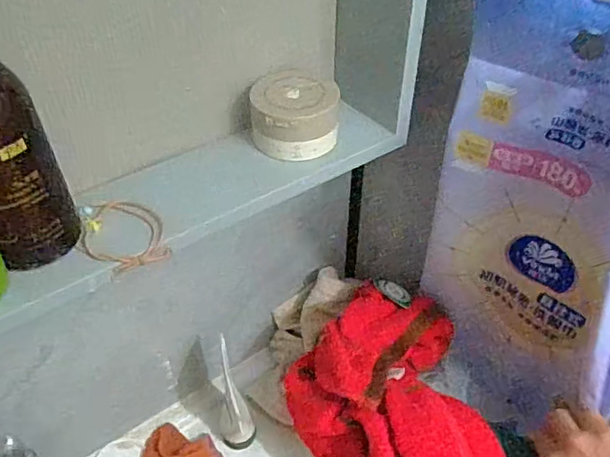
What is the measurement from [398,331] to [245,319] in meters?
0.187

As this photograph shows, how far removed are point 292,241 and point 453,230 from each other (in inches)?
7.26

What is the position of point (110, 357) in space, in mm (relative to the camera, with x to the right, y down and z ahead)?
(-186, 123, 533)

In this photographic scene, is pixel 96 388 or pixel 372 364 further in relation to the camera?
pixel 96 388

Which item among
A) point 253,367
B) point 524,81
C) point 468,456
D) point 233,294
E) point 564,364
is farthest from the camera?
point 253,367

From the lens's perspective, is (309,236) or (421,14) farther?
(309,236)

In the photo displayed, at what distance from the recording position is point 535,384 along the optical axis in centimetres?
50.4

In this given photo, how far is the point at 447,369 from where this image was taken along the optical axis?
543 mm

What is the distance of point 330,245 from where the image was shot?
639mm

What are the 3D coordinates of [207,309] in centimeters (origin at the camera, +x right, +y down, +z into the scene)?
(-10.1, 8.4, 58.1)

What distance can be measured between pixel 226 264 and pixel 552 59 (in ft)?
1.143

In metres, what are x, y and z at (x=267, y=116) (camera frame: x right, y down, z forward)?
(-0.027, -0.081, 0.407)

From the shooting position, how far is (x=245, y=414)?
0.598 m

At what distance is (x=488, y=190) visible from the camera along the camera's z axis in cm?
44.2

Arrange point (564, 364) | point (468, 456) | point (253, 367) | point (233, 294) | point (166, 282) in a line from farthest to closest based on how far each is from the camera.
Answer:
point (253, 367)
point (233, 294)
point (166, 282)
point (564, 364)
point (468, 456)

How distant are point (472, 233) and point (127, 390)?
371 millimetres

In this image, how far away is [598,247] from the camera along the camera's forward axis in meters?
0.402

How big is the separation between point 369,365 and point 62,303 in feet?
0.858

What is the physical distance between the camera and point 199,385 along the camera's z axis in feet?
1.981

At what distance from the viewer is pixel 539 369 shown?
19.61 inches

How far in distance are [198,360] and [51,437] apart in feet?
0.508

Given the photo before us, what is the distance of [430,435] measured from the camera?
17.12 inches

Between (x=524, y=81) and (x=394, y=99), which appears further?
(x=394, y=99)
